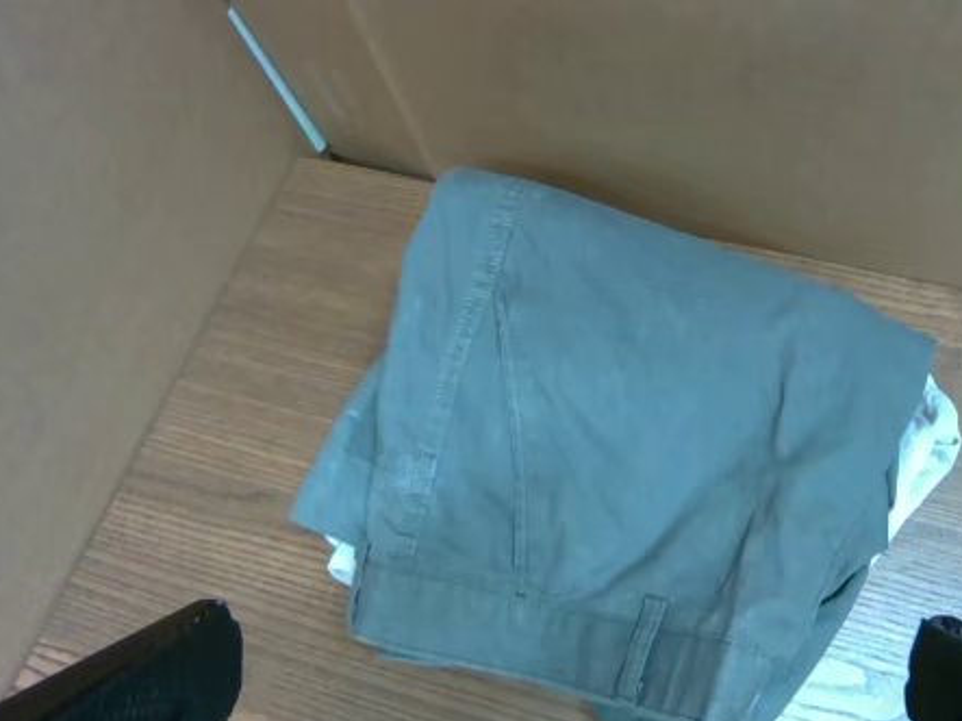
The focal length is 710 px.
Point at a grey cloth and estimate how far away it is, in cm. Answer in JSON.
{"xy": [622, 424], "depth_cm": 34.8}
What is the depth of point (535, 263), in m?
0.365
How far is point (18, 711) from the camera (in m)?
0.063
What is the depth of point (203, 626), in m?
0.087
